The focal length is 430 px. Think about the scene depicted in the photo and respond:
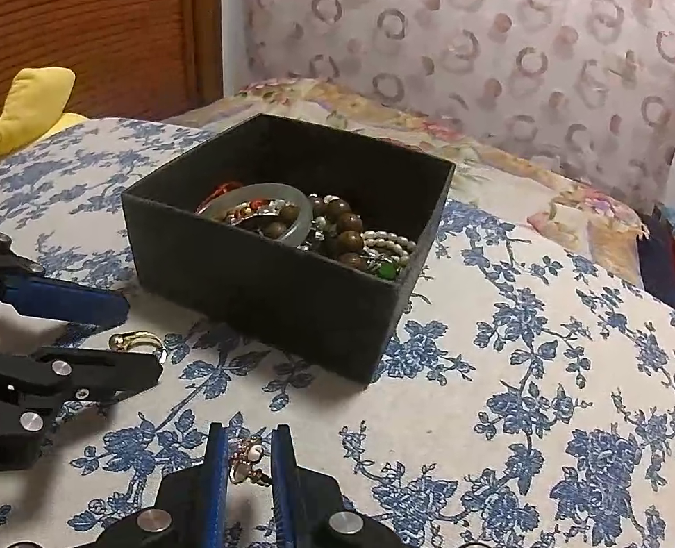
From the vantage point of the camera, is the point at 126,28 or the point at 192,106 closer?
the point at 126,28

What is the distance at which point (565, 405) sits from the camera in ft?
0.612

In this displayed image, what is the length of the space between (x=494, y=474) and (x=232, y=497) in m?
0.105

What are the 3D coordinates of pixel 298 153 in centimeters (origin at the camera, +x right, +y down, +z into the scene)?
(-2.2, -7.8, 26.7)

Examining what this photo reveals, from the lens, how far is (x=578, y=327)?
233 millimetres

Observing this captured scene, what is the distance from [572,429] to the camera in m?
0.175

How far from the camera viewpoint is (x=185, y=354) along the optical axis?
0.179m

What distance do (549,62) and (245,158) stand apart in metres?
1.891

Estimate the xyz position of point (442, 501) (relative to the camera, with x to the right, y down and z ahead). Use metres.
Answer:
(0.043, 0.083, 0.143)

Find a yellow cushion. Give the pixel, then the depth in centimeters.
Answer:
[22, 108], 47.7 centimeters

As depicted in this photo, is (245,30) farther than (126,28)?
Yes

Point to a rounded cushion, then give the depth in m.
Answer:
(564, 421), 0.179 m

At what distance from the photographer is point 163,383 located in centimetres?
16.5

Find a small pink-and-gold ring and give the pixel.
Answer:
(248, 460)

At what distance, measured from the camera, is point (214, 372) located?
6.83 inches

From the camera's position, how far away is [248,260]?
6.43 inches

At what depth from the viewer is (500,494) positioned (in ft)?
0.479

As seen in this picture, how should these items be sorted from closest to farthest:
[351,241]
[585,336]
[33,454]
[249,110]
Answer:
[33,454] → [351,241] → [585,336] → [249,110]

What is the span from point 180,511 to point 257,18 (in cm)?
235.3

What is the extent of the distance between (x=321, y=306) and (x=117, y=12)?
1.103 m
